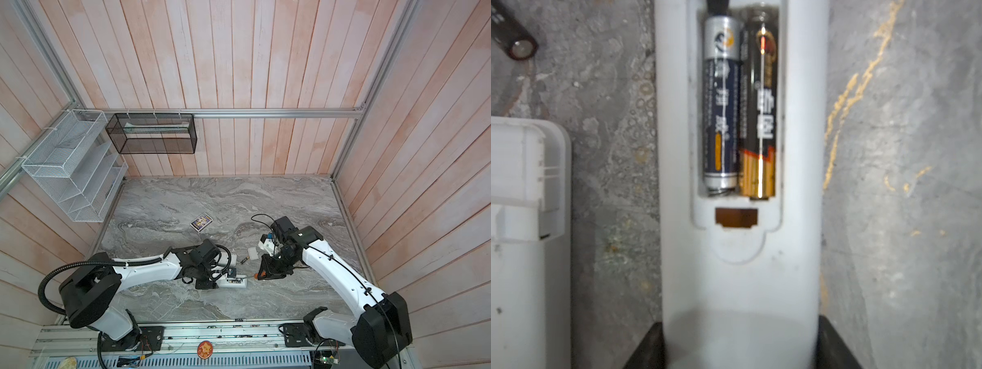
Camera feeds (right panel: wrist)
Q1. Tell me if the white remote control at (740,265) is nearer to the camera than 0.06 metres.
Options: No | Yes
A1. No

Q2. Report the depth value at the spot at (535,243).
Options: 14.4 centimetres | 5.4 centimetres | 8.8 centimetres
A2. 8.8 centimetres

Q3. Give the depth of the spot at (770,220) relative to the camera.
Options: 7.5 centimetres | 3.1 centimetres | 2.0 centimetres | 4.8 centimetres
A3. 7.5 centimetres

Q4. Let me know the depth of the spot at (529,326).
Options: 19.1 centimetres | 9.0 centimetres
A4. 9.0 centimetres

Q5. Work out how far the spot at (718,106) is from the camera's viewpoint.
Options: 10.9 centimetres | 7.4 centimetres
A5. 7.4 centimetres

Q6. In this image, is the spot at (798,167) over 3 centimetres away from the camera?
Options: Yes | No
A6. Yes

